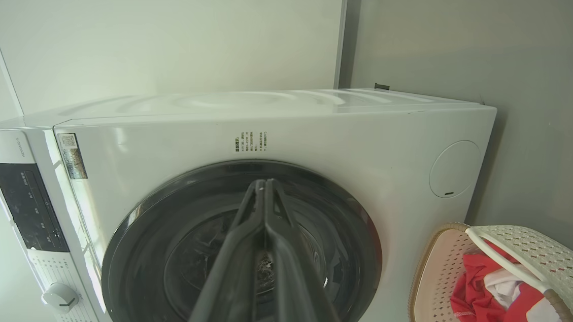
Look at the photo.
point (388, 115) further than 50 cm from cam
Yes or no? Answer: no
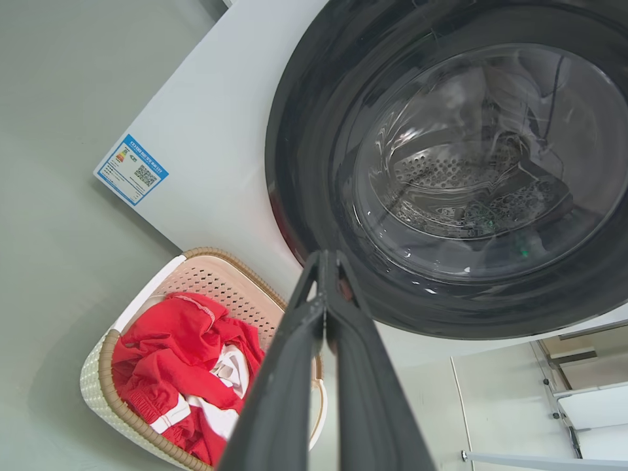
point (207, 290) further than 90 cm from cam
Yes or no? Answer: no
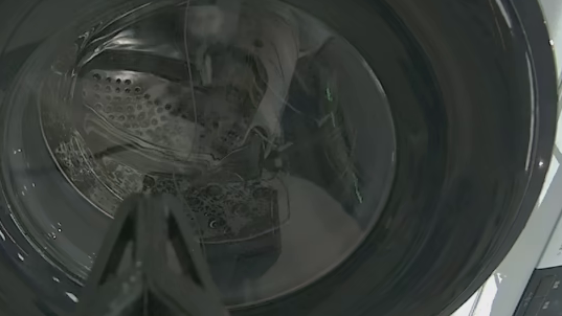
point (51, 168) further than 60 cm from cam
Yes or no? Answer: no
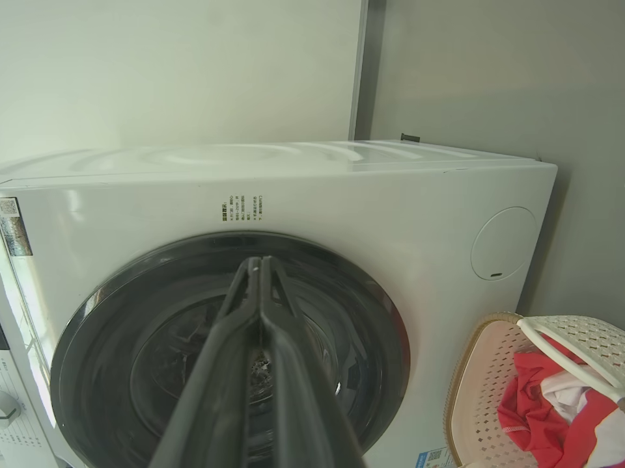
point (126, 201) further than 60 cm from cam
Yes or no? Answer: no
